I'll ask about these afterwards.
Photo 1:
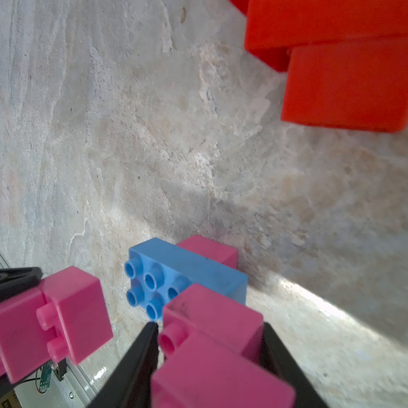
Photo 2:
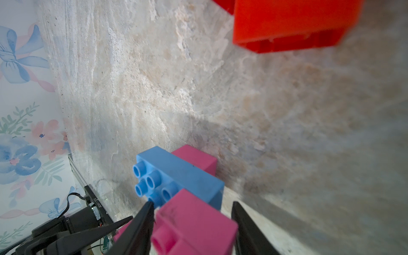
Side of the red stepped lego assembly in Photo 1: right.
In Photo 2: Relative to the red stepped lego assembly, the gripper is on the left.
